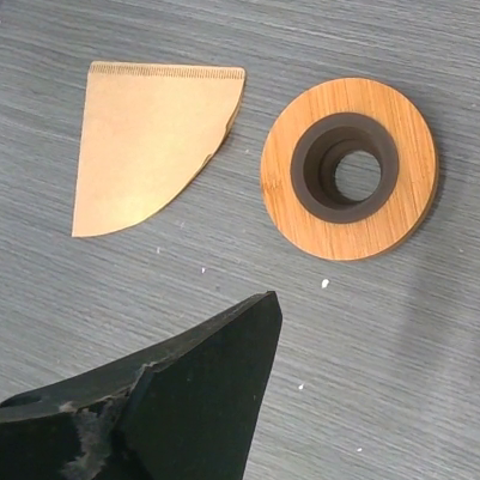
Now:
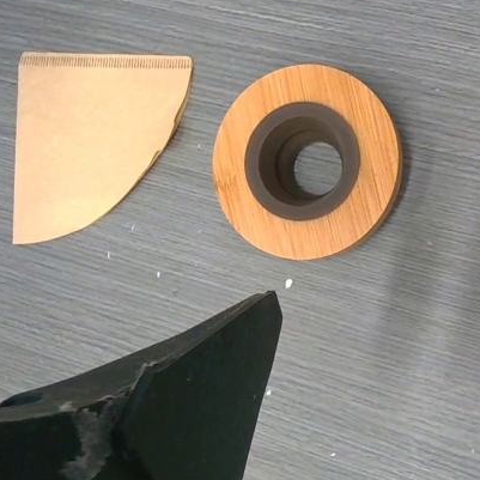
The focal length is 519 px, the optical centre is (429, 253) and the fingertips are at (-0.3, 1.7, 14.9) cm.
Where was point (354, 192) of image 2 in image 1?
[392, 198]
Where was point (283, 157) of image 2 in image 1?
[325, 164]
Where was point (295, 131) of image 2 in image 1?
[338, 139]
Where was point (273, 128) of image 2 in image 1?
[318, 136]
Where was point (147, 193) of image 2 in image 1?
[197, 193]
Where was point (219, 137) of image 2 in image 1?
[268, 143]
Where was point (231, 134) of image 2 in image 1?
[279, 141]
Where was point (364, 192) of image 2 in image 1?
[401, 199]
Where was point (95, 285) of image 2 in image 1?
[144, 278]
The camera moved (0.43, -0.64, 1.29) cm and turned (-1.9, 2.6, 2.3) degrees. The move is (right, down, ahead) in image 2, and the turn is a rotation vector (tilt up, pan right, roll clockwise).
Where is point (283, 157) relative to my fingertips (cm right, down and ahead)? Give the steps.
In image 1: (325, 164)
Lens distortion: small, but the parallax is too slight for a reliable depth
Depth ≈ 27.9 cm
Right of the camera = (x − centre x) × depth / focal length = (283 − 429) × 27.9 / 519 = -7.8 cm
Down from the camera = (y − centre y) × depth / focal length = (157 − 253) × 27.9 / 519 = -5.2 cm
From the fingertips = (right, down, depth) − fingertips = (-7.8, -5.2, 27.9) − (-0.3, 1.7, 14.9) = (-7.5, -6.9, 13.0) cm
Between the fingers? no
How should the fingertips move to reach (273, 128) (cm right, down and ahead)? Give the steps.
In image 1: (318, 136)
Lens distortion: small, but the parallax is too slight for a reliable depth
Depth ≈ 26.5 cm
Right of the camera = (x − centre x) × depth / focal length = (273 − 429) × 26.5 / 519 = -8.0 cm
Down from the camera = (y − centre y) × depth / focal length = (128 − 253) × 26.5 / 519 = -6.4 cm
From the fingertips = (right, down, depth) − fingertips = (-8.0, -6.4, 26.5) − (-0.3, 1.7, 14.9) = (-7.7, -8.1, 11.6) cm
Between the fingers? no
